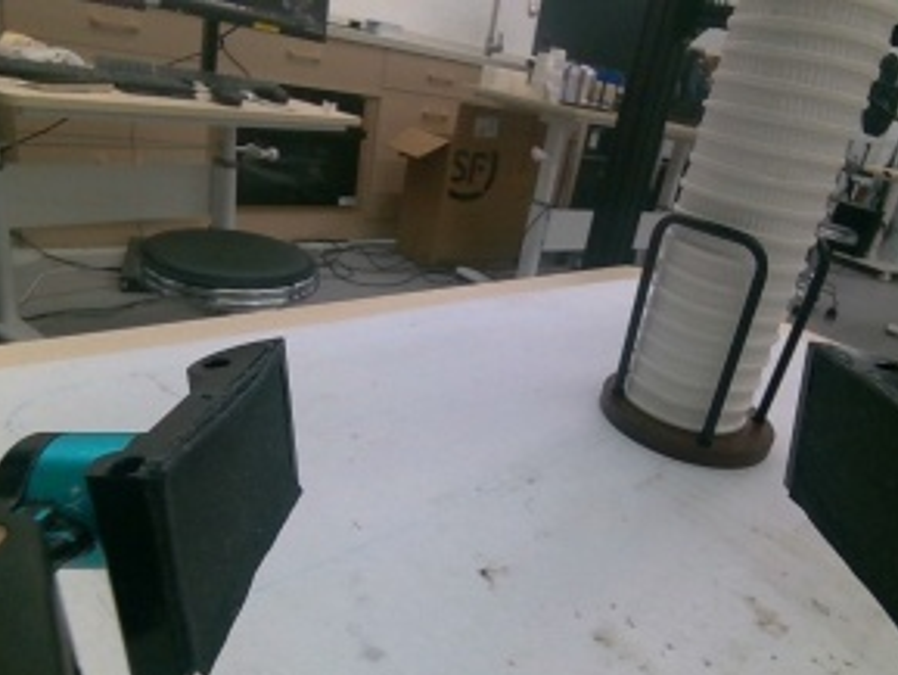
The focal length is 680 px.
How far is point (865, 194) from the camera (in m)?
4.128
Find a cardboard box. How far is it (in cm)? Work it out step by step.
Pixel: (470, 178)
Edge pixels: (467, 104), (467, 262)
Size in the image = 262 − 104 = 158 px
True size ≈ 61.3 cm
Distance from the camera = focal length × true size / size in the image = 680 × 61.3 / 158 = 263.8 cm
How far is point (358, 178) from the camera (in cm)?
282.3
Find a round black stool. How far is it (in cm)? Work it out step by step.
Pixel: (240, 272)
Edge pixels: (128, 269), (315, 269)
Size in the image = 315 − 128 = 187 px
True size ≈ 31.0 cm
Distance from the camera = focal length × true size / size in the image = 680 × 31.0 / 187 = 112.7 cm
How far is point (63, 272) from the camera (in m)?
1.962
